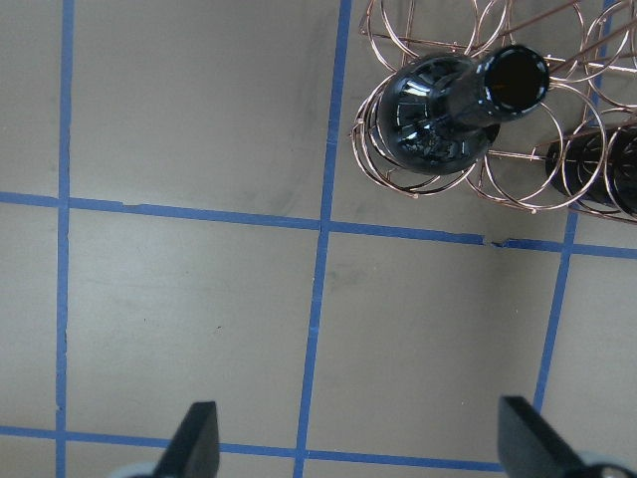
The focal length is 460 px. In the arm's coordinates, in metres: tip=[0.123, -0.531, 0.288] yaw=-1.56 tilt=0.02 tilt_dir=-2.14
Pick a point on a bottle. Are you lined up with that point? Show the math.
Bottle: at (445, 104)
Spot straight below the gripper: (329, 269)
Offset right in the image ≈ 0.051 m
Offset up in the image ≈ 0.116 m
Image right, in the arm's axes = (cos(yaw), sin(yaw)) = (cos(-1.56), sin(-1.56)) = (0.011, -1.000)
Image up, in the arm's axes = (-sin(yaw), cos(yaw)) = (1.000, 0.011)
Move = offset right × image right + offset up × image up = 0.051 × (0.011, -1.000) + 0.116 × (1.000, 0.011) = (0.117, -0.050) m
Target = tip + move = (0.123, -0.531) + (0.117, -0.050) = (0.240, -0.581) m
Length of the move = √(0.117² + (-0.050)²) = 0.127 m
Lined up (within 0.02 m)? 0.127 ≥ 0.02, so no
